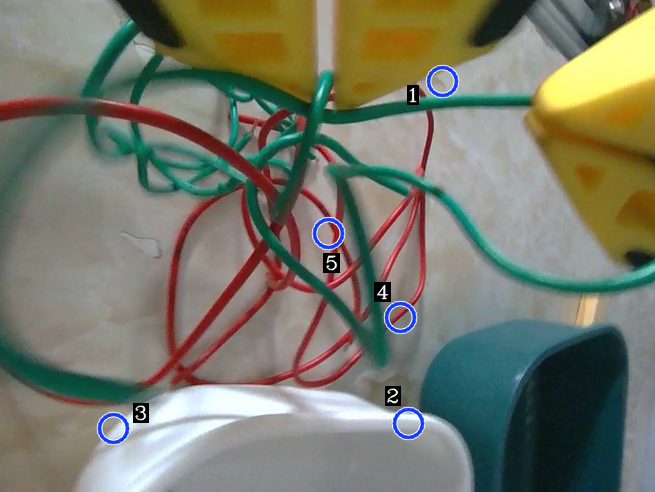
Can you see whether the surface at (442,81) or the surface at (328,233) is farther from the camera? The surface at (442,81).
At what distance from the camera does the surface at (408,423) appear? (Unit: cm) Roughly 16 cm.
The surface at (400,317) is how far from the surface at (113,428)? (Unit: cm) Roughly 15 cm.
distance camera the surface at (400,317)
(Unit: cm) Roughly 24 cm.
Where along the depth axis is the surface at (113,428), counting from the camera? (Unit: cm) Roughly 15 cm.
